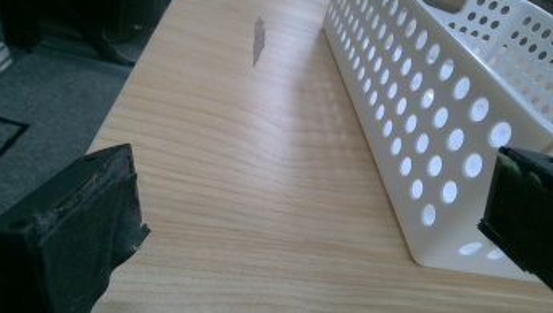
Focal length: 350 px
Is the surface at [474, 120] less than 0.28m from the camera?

yes

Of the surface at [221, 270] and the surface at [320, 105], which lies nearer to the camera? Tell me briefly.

The surface at [221, 270] is closest.

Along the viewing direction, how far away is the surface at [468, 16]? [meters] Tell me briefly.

Somewhere near 0.353m.

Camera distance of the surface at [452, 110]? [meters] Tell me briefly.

The depth is 0.145m.

